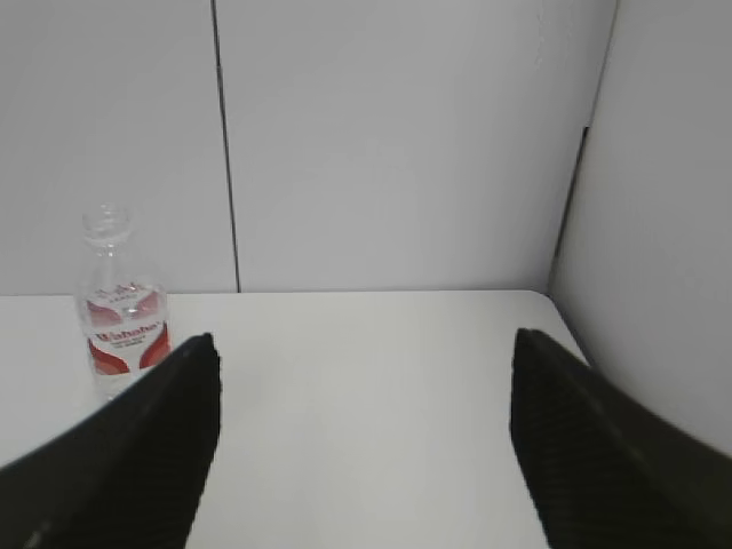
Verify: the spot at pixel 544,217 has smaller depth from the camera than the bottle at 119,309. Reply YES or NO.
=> NO
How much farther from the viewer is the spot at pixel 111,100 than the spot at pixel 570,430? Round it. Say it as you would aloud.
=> eighteen inches
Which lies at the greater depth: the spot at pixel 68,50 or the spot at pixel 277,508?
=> the spot at pixel 68,50
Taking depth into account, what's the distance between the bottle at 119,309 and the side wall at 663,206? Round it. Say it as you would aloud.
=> eighteen inches
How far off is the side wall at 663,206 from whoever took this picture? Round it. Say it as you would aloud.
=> twenty inches
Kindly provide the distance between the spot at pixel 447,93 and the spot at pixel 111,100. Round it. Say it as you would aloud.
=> thirteen inches
